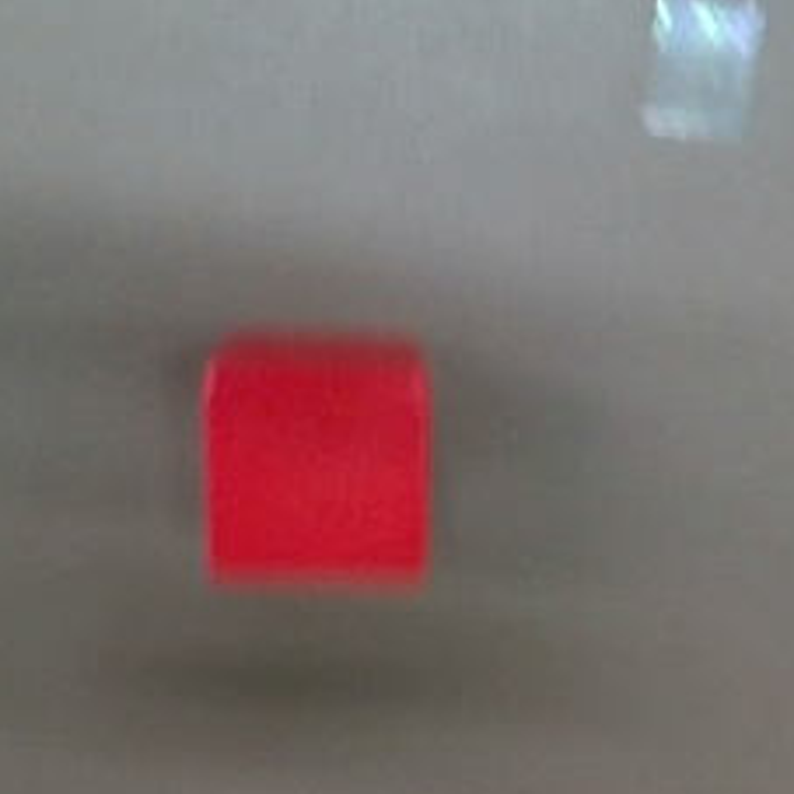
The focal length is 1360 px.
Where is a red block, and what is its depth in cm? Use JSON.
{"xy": [323, 463], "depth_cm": 29.4}
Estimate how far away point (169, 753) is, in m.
0.37
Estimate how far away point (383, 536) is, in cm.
30.0
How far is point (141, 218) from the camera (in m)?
0.32
